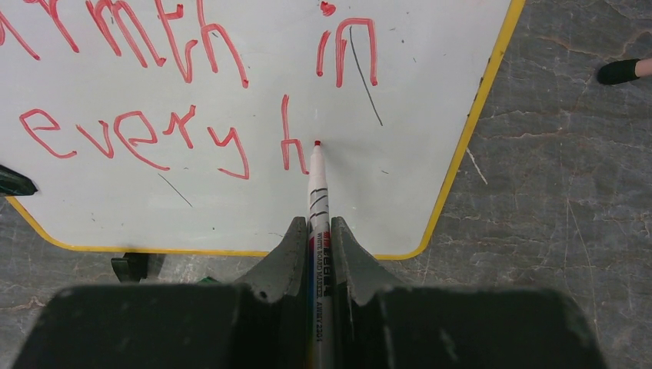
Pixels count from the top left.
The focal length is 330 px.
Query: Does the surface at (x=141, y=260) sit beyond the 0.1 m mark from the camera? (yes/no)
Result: Yes
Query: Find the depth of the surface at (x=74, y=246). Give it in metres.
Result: 0.262 m
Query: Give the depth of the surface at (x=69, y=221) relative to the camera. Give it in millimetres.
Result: 242 mm
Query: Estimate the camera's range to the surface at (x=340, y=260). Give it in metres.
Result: 0.092 m
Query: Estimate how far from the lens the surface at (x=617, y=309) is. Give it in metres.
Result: 0.287 m
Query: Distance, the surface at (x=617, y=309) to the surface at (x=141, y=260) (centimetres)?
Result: 41.3 cm
